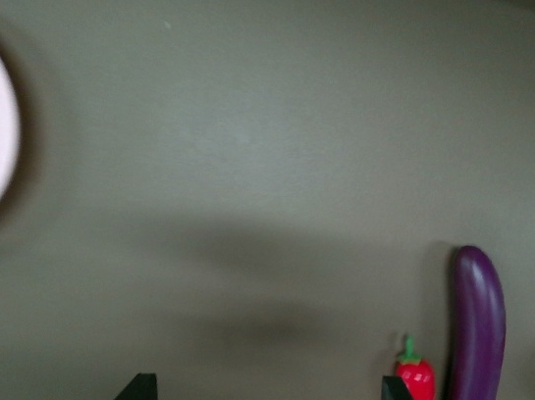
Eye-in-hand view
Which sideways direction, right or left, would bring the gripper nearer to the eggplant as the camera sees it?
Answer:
right
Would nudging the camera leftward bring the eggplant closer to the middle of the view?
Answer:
no
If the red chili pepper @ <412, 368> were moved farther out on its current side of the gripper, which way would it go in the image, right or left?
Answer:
right
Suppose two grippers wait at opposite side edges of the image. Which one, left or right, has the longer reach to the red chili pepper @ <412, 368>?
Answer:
left
